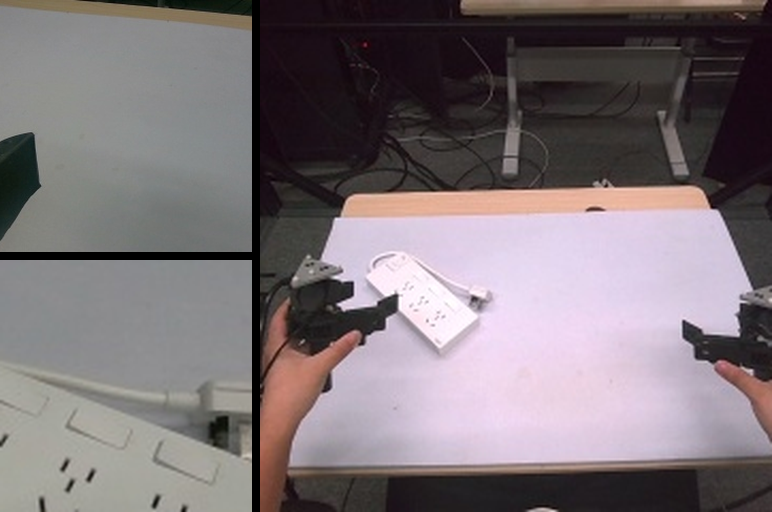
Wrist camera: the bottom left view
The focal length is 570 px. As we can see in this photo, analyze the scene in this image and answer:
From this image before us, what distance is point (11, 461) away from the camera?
25.0 cm

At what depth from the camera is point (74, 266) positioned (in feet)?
1.29

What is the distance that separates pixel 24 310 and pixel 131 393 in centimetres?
10.3

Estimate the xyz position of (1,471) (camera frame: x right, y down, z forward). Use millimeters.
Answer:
(-55, 38, 245)

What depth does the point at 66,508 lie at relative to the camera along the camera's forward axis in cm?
23.8

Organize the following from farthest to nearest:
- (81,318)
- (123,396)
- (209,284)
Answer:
(209,284)
(81,318)
(123,396)

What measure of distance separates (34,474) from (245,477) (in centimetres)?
9.7

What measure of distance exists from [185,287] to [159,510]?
7.66 inches

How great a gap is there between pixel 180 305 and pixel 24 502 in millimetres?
192

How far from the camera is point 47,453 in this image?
256mm

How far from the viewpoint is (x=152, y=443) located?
269 mm

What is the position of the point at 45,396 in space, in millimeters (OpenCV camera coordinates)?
(-40, 5, 277)

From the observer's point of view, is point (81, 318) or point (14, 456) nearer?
point (14, 456)

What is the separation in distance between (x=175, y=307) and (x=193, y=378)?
62 mm

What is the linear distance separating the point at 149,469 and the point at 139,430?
0.02m

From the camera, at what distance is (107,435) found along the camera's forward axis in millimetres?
267

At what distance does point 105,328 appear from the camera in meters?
0.35

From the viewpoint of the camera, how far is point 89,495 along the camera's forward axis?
24.4 centimetres

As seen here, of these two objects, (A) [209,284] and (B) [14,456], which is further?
(A) [209,284]

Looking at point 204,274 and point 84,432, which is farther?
point 204,274

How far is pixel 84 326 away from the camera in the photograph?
35.4cm

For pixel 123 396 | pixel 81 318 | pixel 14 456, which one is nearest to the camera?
pixel 14 456

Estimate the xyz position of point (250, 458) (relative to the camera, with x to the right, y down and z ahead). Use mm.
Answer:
(65, 38, 296)
